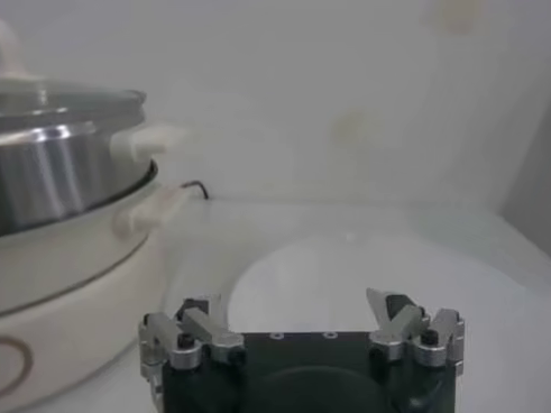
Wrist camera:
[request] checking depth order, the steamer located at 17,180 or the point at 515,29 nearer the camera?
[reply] The steamer located at 17,180.
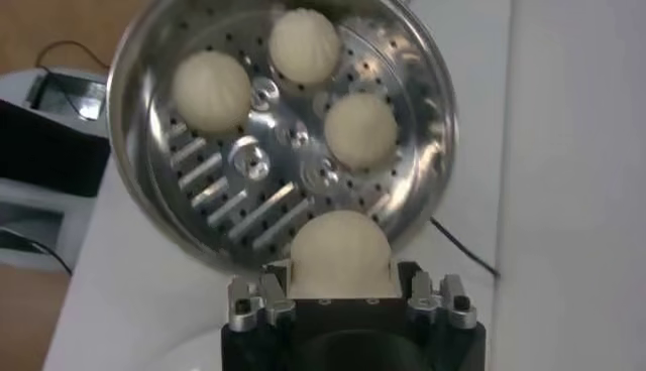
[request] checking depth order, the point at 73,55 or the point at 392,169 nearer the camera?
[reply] The point at 392,169.
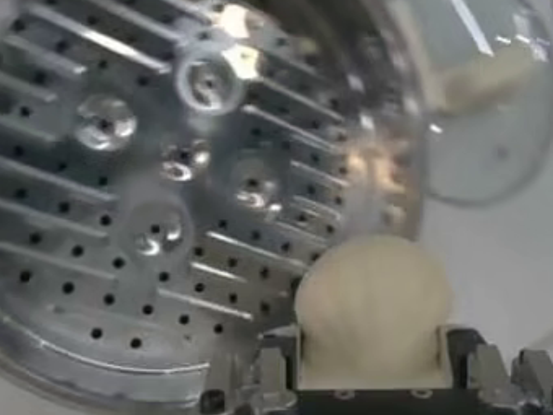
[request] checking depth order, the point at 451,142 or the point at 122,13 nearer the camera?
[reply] The point at 122,13.
